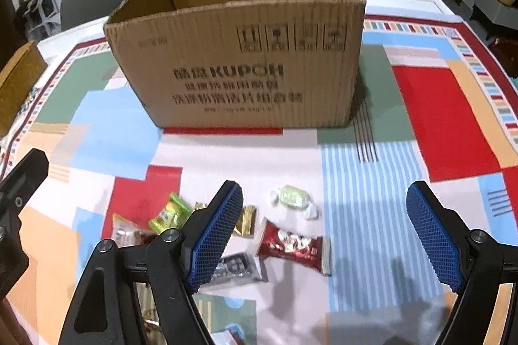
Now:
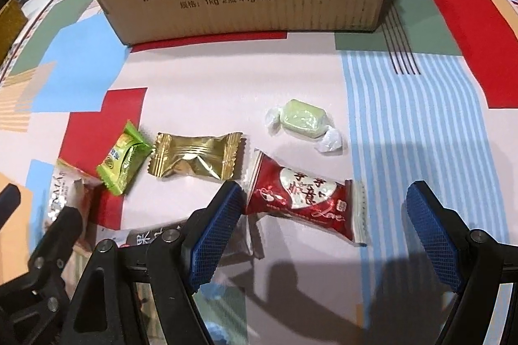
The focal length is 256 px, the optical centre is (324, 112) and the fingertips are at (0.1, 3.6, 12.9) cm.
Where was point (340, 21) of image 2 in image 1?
[320, 123]
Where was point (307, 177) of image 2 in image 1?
[294, 234]
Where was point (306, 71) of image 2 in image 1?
[296, 162]
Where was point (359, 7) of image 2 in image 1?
[333, 114]
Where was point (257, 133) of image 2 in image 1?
[264, 206]
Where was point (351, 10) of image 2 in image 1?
[327, 116]
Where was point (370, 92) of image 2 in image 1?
[338, 177]
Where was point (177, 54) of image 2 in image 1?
[202, 141]
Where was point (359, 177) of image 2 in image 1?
[329, 236]
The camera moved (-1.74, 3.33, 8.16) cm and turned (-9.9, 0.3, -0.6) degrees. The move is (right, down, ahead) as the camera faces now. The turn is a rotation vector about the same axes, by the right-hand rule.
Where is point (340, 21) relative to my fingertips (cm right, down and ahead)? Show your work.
In image 1: (320, 123)
Lens distortion: small
Without the rotation = (320, 123) rotated by (9.9, -0.3, 0.6) degrees = (319, 79)
Parallax in y = 79 − 21 = 58 px
Pixels from centre = 79 − 112 = -33 px
Depth = (focal length × move down − pixels from centre × move ahead) ÷ parallax = (256 × 3.33 − (-33) × 8.16) ÷ 58 = (852.48 − (-269.28)) ÷ 58 = 1121.76 ÷ 58 = 19.3 cm
Right of the camera ≈ 1.3 cm
Down from the camera ≈ -7.1 cm
From the fingertips = (right, down, depth) − fingertips = (1.3, -7.1, 19.3) − (0.1, 3.6, 12.9) = (1.2, -10.7, 6.4) cm
Between the fingers? no
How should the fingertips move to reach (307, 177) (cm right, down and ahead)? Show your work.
In image 1: (294, 234)
Lens distortion: too large to triangulate
Depth by eye ≈ 11.9 cm
Right of the camera = (x − centre x) × depth ÷ focal length = (307 − 324) × 11.9 ÷ 256 = -0.8 cm
Down from the camera = (y − centre y) × depth ÷ focal length = (177 − 112) × 11.9 ÷ 256 = 3.0 cm
From the fingertips = (right, down, depth) − fingertips = (-0.8, 3.0, 11.9) − (0.1, 3.6, 12.9) = (-0.9, -0.6, -1.0) cm
Between the fingers? yes
